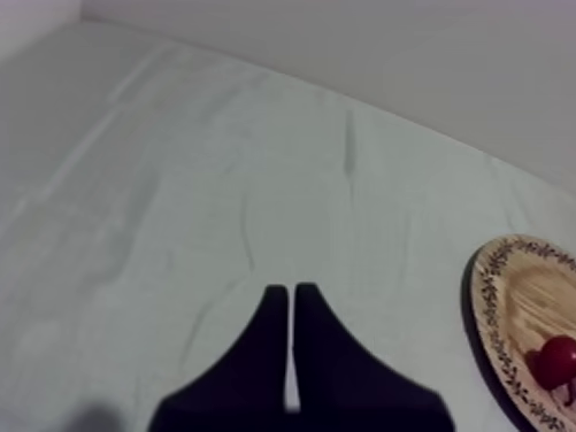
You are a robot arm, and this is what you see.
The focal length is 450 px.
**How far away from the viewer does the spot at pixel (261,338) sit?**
0.095 m

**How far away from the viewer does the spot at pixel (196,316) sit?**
0.323 m

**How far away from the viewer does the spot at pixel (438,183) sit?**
0.552 m

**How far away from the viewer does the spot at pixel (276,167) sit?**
0.475 m

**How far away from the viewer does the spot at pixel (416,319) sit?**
0.375 m

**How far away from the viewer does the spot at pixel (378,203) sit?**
0.480 m

